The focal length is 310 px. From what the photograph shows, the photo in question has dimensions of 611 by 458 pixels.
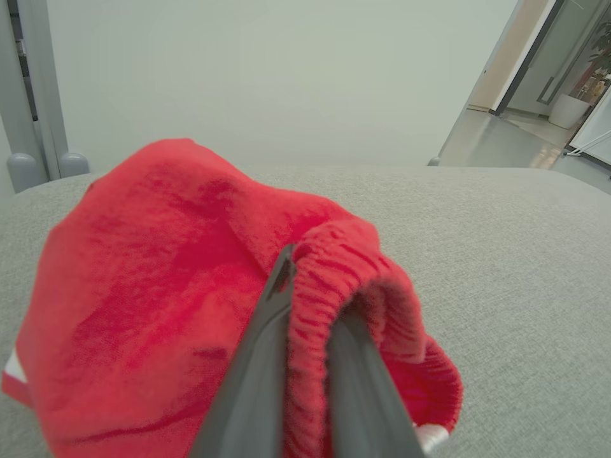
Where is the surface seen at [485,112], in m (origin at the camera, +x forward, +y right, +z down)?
(3.350, 1.917, -1.239)

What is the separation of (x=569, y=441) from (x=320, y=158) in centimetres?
65.5

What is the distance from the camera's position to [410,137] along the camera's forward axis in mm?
863

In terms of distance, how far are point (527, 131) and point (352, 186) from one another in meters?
3.645

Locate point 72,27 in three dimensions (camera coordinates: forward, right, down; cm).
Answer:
(40.2, -32.0, -27.8)

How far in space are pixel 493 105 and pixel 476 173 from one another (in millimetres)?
3444

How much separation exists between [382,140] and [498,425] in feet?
2.427

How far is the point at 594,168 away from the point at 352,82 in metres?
3.156

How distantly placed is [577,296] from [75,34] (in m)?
0.674

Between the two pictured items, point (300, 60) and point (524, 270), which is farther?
point (300, 60)

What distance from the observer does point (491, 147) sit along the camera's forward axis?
7.787ft

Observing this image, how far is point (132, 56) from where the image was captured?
456 mm

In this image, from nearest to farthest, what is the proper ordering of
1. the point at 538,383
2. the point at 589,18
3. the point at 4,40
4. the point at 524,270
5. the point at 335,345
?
the point at 335,345, the point at 538,383, the point at 524,270, the point at 4,40, the point at 589,18

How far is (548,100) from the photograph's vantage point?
3761mm

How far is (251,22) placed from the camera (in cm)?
50.6

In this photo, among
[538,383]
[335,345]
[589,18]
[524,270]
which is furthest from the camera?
[589,18]

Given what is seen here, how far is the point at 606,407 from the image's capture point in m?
0.199

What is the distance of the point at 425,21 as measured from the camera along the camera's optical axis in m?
0.660

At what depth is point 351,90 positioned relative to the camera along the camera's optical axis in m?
0.681

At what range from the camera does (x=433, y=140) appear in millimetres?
917

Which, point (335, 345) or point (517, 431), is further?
point (517, 431)

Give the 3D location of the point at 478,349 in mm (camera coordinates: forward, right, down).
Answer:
(209, 115, 80)

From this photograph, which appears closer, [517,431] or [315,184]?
[517,431]
